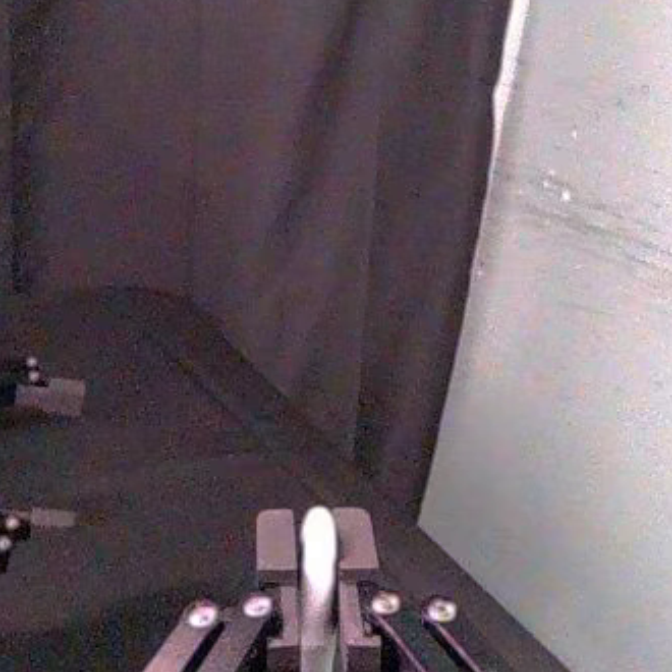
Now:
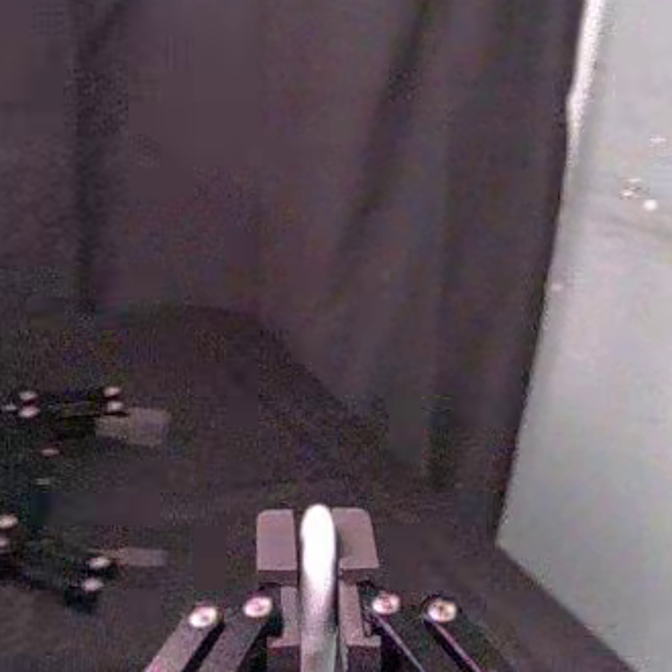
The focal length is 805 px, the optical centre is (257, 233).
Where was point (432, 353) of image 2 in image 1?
[360, 337]
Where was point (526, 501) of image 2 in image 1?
[447, 482]
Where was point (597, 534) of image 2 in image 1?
[512, 512]
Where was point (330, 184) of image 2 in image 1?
[264, 169]
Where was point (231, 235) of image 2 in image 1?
[165, 217]
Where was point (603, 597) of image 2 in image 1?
[516, 572]
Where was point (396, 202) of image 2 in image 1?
[327, 189]
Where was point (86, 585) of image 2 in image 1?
out of view
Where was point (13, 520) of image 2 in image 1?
out of view
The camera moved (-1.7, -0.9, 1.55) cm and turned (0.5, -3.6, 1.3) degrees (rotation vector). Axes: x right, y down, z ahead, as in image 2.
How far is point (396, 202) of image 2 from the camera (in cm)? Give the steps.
Match in image 1: (327, 189)
Lens distortion: small
Without the rotation = (327, 189) rotated by (-0.5, 3.6, -1.3) degrees = (377, 194)
Shift in x = 377 − 396 = -19 px
Pixels from centre = 377 − 257 = 120 px
Depth = (focal length × move right − pixels from centre × move ahead) / shift = (805 × (-1.7) − 120 × 1.55) / (-19) = (-1368.5 − 186) / (-19) = -1554.5 / (-19) = 81.8 cm
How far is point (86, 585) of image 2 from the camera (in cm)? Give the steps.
Match in image 1: out of view, so can't triangulate
Depth ≈ 32.3 cm
